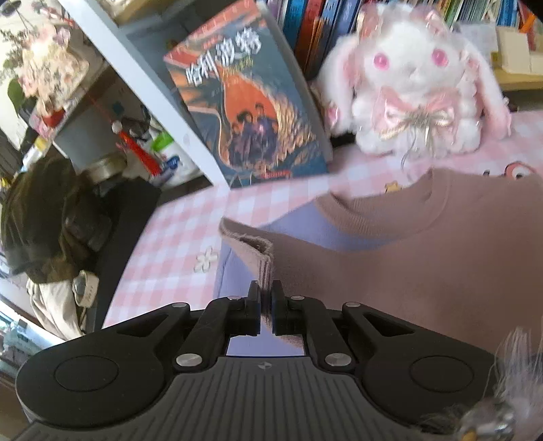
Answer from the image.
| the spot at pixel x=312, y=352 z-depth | 0.062 m |
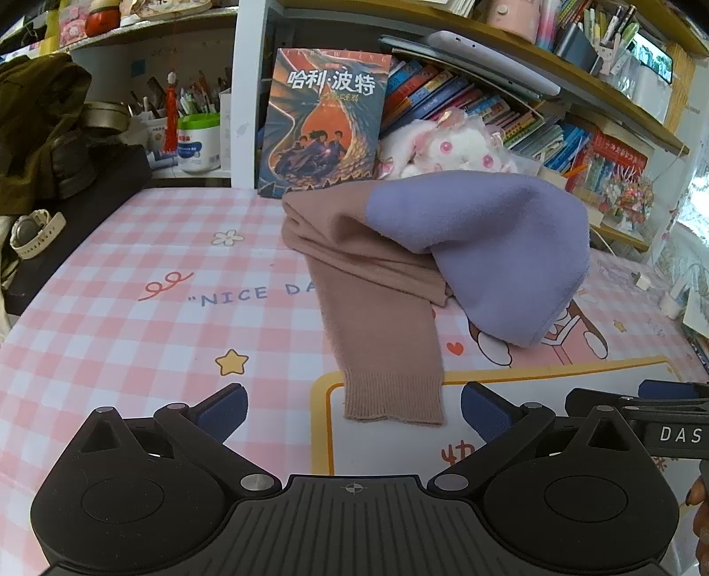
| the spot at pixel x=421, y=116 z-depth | 0.488 m |
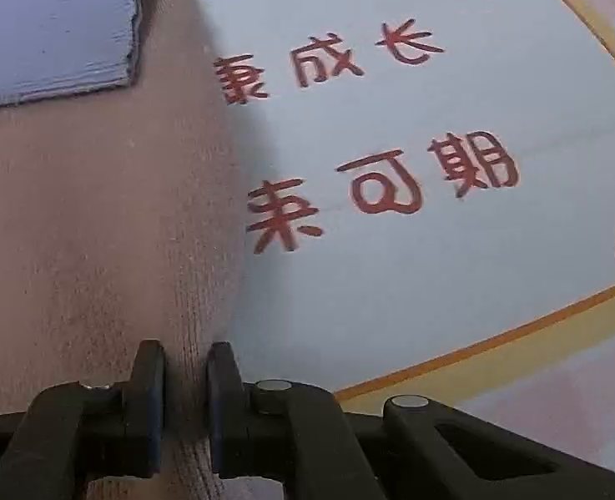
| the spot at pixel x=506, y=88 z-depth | 0.229 m |
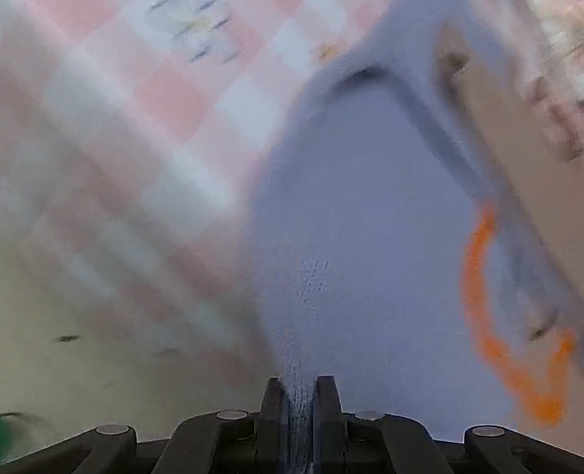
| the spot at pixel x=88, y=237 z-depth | 0.225 m |
